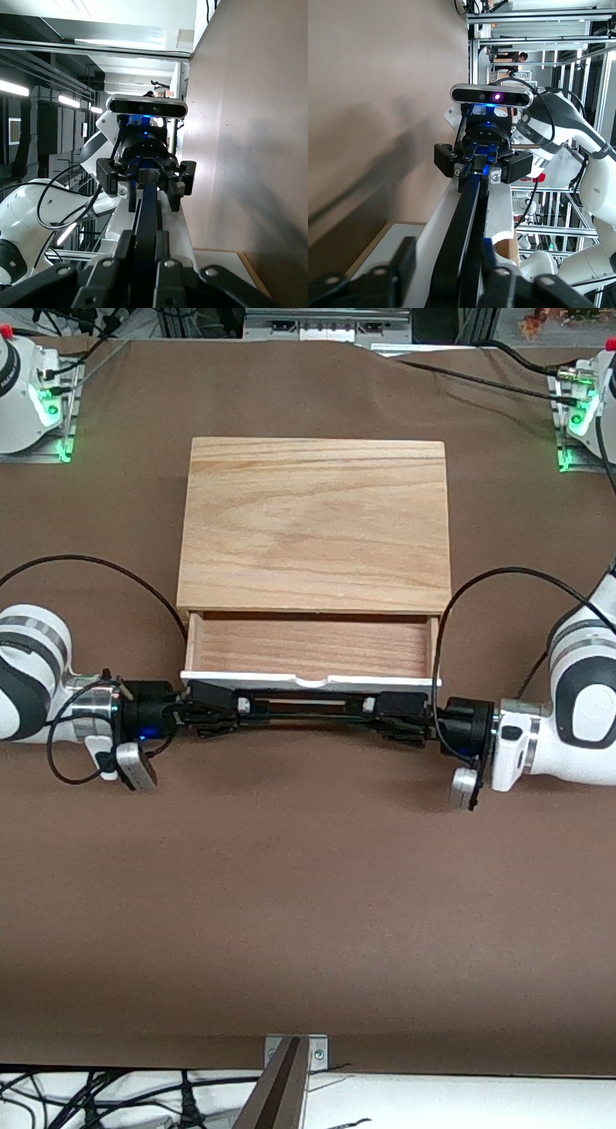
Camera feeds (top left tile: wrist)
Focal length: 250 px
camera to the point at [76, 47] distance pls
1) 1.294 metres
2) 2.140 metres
1)
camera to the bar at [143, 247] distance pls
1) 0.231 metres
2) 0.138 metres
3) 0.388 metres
2)
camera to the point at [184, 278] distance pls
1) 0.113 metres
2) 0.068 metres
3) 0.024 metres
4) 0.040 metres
1)
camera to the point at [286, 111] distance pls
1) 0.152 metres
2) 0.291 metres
2)
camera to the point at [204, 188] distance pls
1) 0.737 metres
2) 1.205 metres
1)
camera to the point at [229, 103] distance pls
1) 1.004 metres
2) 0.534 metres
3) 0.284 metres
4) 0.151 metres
2)
